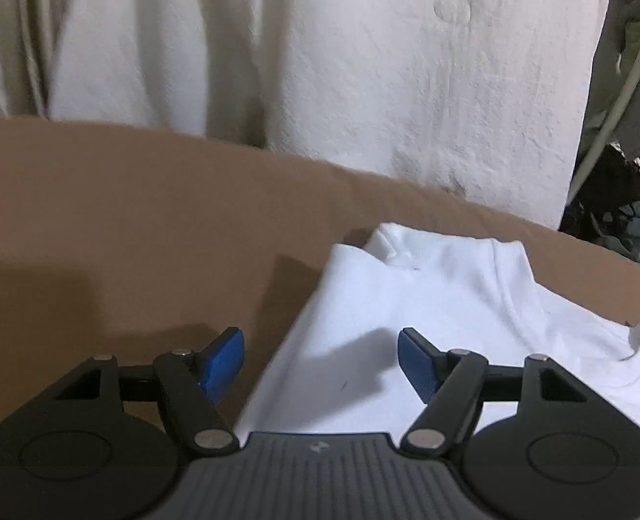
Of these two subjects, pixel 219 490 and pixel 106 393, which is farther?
pixel 106 393

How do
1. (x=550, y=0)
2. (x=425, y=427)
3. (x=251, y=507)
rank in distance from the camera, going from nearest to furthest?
(x=251, y=507) < (x=425, y=427) < (x=550, y=0)

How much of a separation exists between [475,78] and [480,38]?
4.6cm

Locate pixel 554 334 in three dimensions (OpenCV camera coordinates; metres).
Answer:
(0.159, 0.049, 0.205)

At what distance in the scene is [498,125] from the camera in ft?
1.135

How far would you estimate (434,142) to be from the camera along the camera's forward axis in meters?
0.357

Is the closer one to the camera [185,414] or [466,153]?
[185,414]

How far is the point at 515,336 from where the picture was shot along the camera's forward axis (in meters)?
0.200

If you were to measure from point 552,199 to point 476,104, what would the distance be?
0.175m

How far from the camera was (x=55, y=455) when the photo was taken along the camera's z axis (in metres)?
0.048

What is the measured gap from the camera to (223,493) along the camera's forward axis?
0.156ft

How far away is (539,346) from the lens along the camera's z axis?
198 mm

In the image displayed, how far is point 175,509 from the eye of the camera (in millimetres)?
43

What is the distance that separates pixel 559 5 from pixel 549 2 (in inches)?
0.61

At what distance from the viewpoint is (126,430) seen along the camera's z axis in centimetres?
6.0

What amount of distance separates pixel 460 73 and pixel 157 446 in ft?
1.265

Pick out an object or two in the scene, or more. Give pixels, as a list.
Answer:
- T-shirt (434, 314)

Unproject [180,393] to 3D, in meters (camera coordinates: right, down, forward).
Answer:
(-0.034, 0.032, 0.080)
